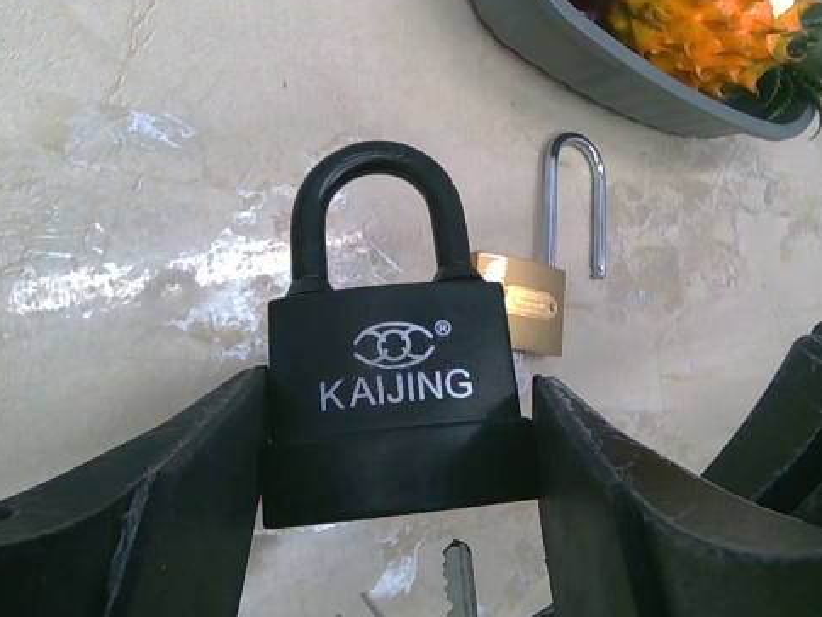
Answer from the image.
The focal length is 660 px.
The true length of the black padlock @ (394,408), not its pixel size, is 82 millimetres.
